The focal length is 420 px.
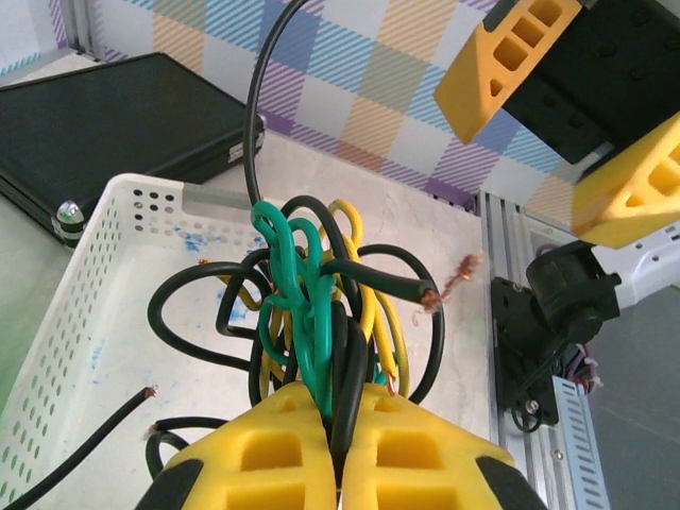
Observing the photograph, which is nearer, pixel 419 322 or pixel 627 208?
pixel 627 208

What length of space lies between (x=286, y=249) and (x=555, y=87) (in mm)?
170

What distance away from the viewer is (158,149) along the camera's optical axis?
0.466 meters

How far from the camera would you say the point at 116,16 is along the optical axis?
2.229 feet

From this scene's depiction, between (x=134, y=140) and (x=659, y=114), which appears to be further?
(x=134, y=140)

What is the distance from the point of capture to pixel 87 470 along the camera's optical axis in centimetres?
30.4

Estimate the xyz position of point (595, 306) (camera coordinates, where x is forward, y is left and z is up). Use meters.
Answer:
(0.408, -0.258, -0.050)

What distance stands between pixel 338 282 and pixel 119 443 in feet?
1.040

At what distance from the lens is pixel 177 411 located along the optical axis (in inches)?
13.78

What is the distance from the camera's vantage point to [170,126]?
497 mm

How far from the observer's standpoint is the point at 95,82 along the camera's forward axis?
0.508 meters

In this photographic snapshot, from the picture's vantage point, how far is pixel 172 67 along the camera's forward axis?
1.915 ft

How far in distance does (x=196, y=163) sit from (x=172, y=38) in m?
0.334

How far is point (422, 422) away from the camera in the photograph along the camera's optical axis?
2.92 inches

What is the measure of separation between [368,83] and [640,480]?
2.052ft

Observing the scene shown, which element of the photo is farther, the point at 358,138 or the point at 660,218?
the point at 358,138

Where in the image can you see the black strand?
[403,281]

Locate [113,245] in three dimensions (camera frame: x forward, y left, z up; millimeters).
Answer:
(408, 217, 10)
